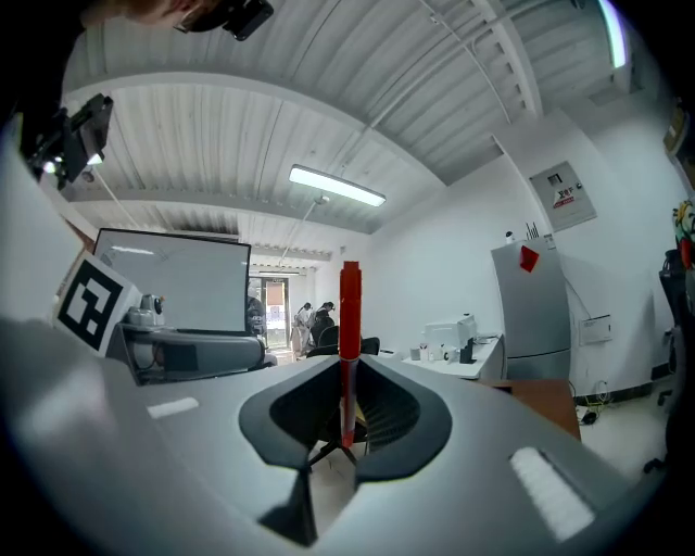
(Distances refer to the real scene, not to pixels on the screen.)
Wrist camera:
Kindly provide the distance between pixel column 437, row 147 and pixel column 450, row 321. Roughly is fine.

Best guess: 6 feet.

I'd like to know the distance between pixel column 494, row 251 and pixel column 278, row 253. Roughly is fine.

roughly 13 feet

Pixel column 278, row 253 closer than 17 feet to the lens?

Yep.

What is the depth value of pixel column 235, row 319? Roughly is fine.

I'd estimate 3 feet.

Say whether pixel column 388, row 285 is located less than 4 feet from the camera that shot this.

Nope.

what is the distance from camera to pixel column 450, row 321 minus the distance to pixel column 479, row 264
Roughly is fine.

My estimate is -1 foot.

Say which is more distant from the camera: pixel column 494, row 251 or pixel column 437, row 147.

Pixel column 437, row 147 is deeper.

